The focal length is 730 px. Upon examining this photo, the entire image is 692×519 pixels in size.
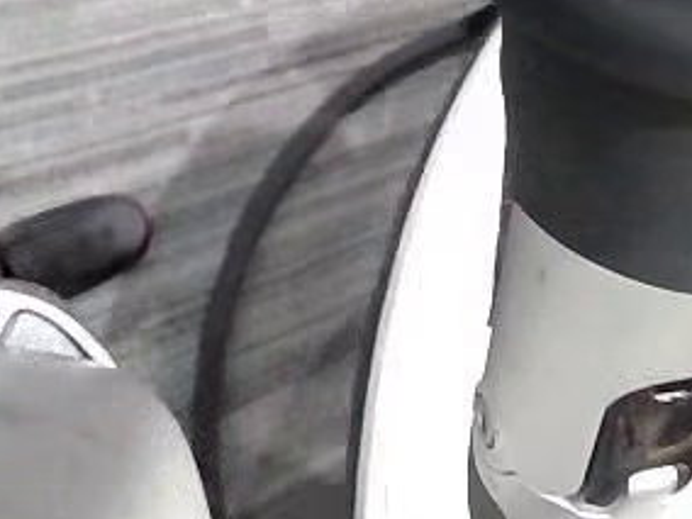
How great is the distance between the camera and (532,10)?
60 mm

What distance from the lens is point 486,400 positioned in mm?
88

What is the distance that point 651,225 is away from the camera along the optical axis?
0.07 m

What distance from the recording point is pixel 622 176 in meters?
0.06

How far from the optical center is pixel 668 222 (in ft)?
0.21

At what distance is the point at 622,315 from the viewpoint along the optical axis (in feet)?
0.23

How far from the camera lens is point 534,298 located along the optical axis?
7.6cm
